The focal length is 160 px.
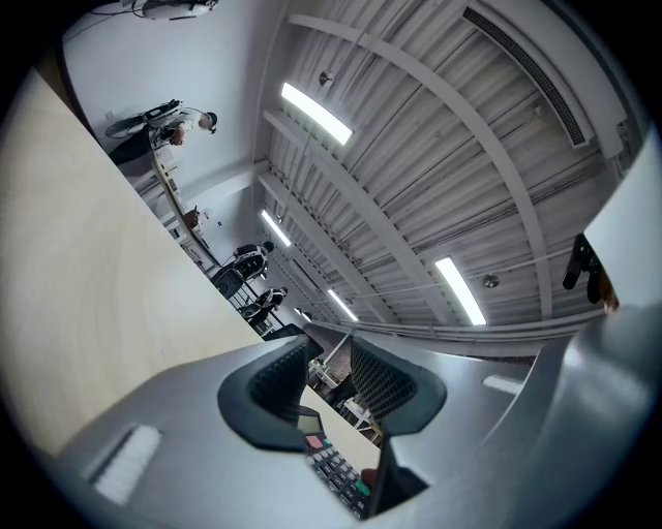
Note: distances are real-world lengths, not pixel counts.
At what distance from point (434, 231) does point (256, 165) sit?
3939 millimetres

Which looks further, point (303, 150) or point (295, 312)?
point (295, 312)

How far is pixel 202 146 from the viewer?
190.9 centimetres

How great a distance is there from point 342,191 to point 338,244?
1.567 metres

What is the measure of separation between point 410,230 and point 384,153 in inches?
47.20

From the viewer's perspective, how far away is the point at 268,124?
8.190 ft

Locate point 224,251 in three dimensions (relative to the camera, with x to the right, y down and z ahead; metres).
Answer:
(-3.593, -0.323, 4.804)

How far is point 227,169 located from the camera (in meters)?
2.848

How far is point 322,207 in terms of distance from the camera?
3276mm

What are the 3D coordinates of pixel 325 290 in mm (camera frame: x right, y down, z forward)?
(-117, 949, 4853)

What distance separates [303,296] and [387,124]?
4851 millimetres

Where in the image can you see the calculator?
[337,469]

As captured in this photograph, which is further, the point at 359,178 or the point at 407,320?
the point at 407,320

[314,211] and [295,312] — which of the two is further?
[295,312]

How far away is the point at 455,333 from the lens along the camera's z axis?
7.253 feet

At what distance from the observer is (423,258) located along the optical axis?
236.3 centimetres

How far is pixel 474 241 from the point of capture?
5.293ft

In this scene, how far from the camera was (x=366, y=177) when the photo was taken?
2.177 meters
